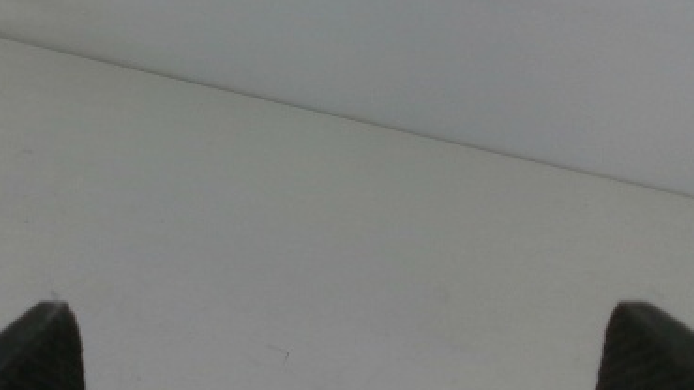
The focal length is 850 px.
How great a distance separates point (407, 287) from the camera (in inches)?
22.46

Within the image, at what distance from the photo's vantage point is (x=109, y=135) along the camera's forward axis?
2.158ft

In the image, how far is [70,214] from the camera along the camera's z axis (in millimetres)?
601

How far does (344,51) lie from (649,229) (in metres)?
0.251

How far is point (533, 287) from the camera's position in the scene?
56.9 centimetres

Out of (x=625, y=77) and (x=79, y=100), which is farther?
(x=79, y=100)

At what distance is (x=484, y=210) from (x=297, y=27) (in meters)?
0.196

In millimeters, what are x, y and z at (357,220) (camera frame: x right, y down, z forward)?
(7, 18, 610)

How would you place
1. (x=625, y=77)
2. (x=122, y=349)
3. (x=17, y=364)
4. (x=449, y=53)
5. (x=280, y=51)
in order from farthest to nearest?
(x=280, y=51) → (x=449, y=53) → (x=625, y=77) → (x=122, y=349) → (x=17, y=364)

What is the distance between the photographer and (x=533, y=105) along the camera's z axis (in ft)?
2.009

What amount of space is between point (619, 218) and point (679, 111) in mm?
85

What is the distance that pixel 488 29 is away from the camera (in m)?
0.578

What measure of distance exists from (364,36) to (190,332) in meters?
0.248

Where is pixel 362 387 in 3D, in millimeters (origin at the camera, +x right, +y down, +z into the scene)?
(9, 115, 519)

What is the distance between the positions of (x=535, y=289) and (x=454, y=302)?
5.4cm

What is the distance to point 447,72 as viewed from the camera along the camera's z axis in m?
0.618

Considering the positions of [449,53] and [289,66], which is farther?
[289,66]

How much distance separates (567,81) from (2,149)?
42.4 cm

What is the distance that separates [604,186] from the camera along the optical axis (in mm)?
630

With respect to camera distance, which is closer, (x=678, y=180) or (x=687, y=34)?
(x=687, y=34)

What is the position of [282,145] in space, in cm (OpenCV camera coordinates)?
(-5.0, -3.9, 65.9)

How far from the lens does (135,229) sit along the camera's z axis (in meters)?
0.594

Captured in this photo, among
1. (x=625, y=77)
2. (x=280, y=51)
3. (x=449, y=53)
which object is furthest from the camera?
(x=280, y=51)
